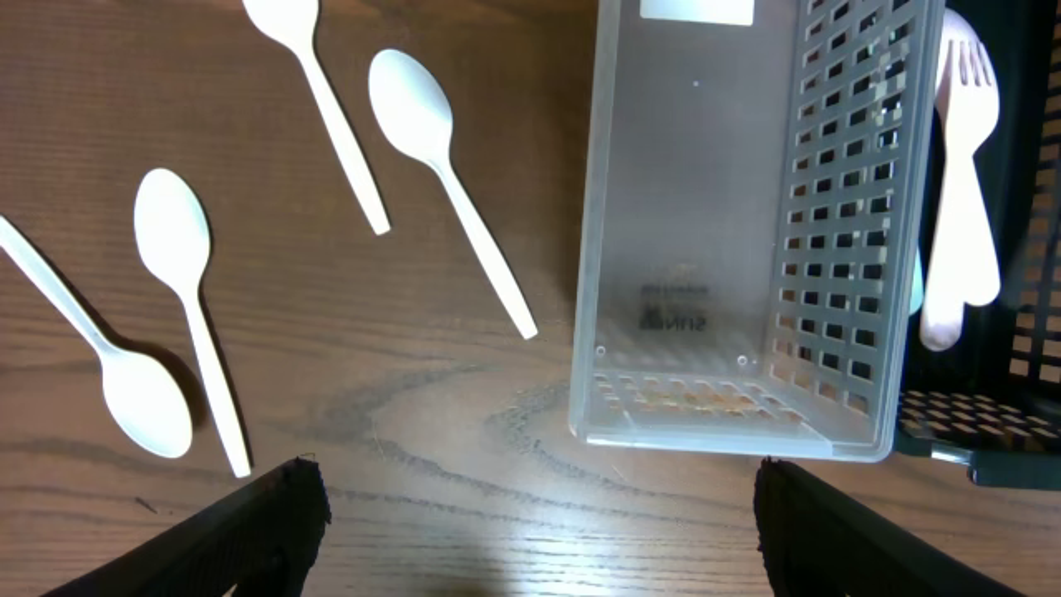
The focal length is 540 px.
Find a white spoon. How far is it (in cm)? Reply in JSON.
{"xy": [410, 106], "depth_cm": 28.0}
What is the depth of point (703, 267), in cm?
29.3
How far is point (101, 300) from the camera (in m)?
0.28
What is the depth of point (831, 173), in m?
0.26
